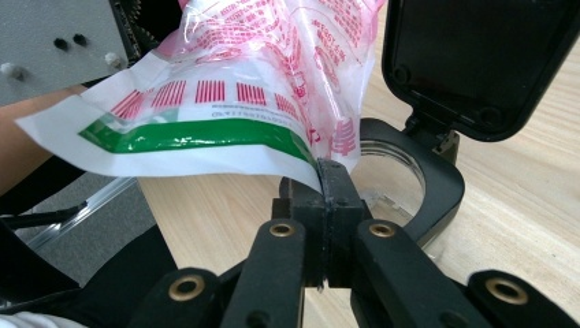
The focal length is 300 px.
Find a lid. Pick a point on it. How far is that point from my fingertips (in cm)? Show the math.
Where the fingertips would meet: pixel (313, 181), depth ≈ 11.2 cm
Lid: pixel (476, 51), depth ≈ 11.6 cm
Forward = object depth − fingertip depth = 11.6 − 11.2 = 0.4 cm
Right of the fingertips ≈ 6.5 cm
Down from the fingertips ≈ -5.1 cm
Total distance = √(forward² + right² + down²) = √(0.4² + 6.5² + (-5.1)²) = 8.3 cm
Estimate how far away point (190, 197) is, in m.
0.289
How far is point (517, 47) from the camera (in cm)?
10.3
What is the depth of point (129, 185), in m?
1.326
